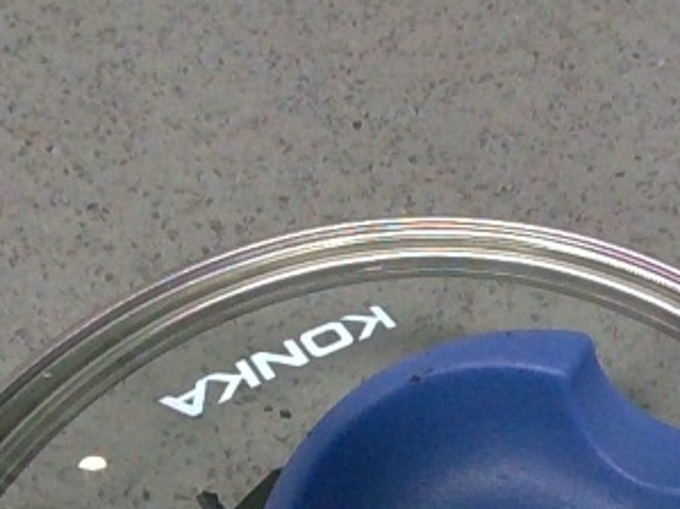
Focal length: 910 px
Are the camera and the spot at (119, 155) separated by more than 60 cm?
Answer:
no
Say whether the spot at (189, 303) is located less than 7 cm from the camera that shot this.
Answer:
no
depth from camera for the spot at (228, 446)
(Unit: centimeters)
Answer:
About 19.4 cm.
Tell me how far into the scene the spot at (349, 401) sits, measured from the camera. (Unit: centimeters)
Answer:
Maybe 8.6 cm.
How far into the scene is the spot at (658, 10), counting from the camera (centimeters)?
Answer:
It's about 32.4 cm away.
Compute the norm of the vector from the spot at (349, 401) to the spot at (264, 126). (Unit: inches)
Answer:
Around 7.7 in, point to point.
